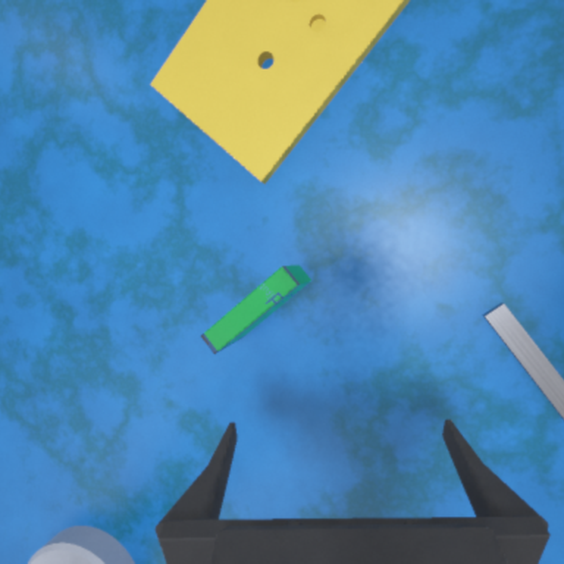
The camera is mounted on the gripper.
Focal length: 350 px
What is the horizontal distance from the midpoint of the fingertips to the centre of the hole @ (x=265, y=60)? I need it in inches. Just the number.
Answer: 7.9
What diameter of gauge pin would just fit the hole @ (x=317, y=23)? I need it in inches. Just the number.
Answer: 0.4
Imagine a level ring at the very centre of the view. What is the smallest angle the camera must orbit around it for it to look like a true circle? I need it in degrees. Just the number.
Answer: 16
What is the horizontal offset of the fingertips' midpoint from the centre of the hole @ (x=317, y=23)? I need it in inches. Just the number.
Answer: 8.4
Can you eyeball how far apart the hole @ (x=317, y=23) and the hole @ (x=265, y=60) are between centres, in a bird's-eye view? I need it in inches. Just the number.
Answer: 1.5
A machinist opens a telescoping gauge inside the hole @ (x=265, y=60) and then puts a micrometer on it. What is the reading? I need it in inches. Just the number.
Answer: 0.4
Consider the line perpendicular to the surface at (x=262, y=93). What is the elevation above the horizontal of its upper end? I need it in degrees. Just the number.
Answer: 90
